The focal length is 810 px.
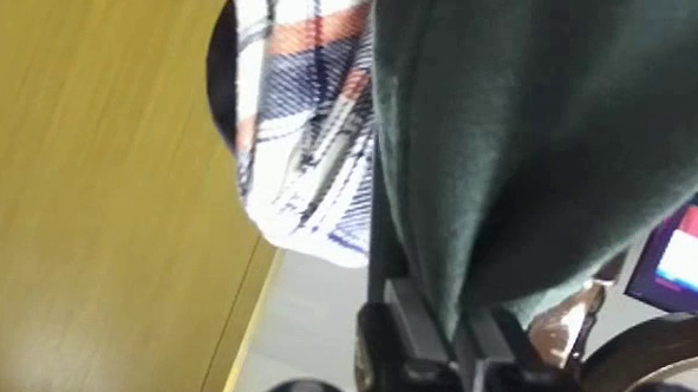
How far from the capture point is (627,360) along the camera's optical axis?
1.112ft

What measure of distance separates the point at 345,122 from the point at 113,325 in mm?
2038

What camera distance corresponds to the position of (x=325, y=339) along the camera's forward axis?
8.257 ft

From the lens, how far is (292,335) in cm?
247.6

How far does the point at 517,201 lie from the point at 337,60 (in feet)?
0.534

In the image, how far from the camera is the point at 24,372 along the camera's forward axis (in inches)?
83.57

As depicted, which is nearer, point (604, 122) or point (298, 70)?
point (604, 122)

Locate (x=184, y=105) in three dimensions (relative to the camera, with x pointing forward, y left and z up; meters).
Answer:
(2.255, 0.464, 0.254)

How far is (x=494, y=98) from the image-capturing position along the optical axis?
16.6cm

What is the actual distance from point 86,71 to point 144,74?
0.512 ft

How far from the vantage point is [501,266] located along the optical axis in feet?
0.549

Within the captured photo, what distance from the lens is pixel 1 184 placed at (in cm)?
208.9

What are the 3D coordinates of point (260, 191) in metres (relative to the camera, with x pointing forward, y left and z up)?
(0.320, 0.036, 0.002)

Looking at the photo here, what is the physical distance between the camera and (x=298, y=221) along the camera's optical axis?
31.9 centimetres

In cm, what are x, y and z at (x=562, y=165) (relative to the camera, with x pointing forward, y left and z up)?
(16.9, -4.3, 0.6)

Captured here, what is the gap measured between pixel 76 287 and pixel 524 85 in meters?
2.165

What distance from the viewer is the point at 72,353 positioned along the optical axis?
2.167 metres

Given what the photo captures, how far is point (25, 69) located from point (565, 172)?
216.2cm

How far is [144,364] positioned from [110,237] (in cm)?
37.4
